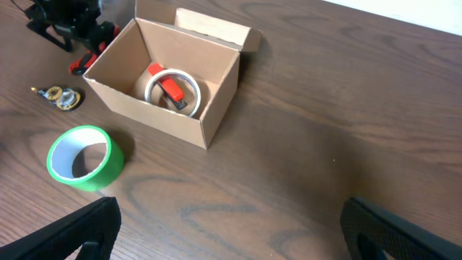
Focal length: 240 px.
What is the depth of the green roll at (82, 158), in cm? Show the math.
Actual span ≈ 10.0 cm
Opposite edges: (61, 135), (107, 185)
Span in pixels = √((107 - 61)² + (185 - 135)²) = 68 px
Distance from the camera = focal length · actual span / span in pixels = 240 · 10.0 / 68 = 35.3 cm
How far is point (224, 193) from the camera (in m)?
0.359
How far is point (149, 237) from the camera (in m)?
0.331
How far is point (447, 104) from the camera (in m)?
0.438
